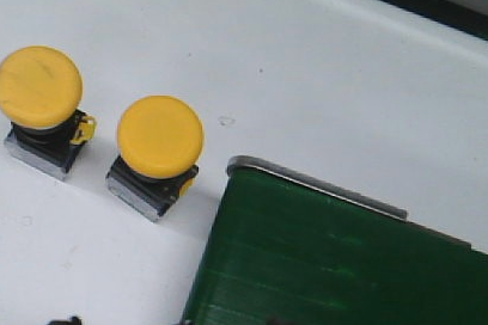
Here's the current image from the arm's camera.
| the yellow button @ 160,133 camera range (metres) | 0.25 |
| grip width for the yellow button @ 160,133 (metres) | 0.04 |
